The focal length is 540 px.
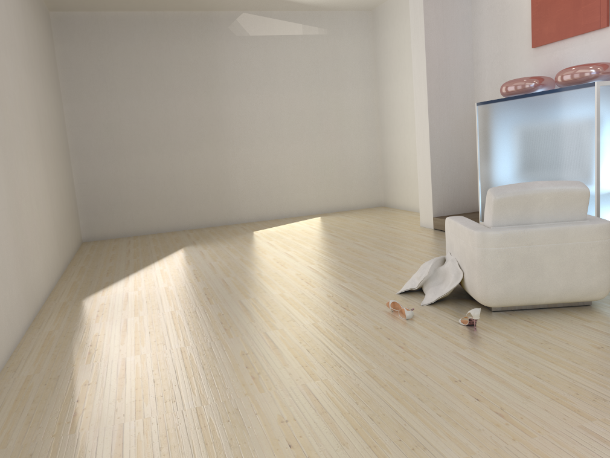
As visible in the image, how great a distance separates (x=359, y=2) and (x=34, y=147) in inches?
237

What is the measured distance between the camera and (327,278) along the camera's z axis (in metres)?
4.96

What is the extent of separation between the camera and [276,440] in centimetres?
226

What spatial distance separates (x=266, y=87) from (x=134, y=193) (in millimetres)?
2887

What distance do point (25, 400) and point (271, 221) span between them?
6679 millimetres

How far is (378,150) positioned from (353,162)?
0.54 m

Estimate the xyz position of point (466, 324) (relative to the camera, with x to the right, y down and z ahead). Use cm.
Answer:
(103, 61, 342)

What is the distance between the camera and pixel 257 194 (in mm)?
9482

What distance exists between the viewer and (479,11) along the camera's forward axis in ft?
22.4

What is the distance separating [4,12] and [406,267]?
4.34 meters

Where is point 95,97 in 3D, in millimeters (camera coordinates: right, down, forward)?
(-3324, -2086, 8505)

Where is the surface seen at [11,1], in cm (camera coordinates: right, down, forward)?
(-284, -220, 517)

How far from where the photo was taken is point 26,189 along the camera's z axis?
475cm

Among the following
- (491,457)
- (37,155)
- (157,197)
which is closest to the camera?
(491,457)

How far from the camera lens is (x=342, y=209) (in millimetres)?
10008

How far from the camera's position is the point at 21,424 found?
2.58m

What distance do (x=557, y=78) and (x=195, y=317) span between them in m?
3.89

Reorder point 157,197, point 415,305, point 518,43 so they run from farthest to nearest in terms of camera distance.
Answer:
1. point 157,197
2. point 518,43
3. point 415,305

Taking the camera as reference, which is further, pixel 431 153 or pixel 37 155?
pixel 431 153

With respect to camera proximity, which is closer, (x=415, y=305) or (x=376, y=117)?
(x=415, y=305)

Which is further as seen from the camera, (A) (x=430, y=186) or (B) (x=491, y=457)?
(A) (x=430, y=186)

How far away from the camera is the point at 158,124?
8.84m

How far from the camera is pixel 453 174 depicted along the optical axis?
23.6 ft
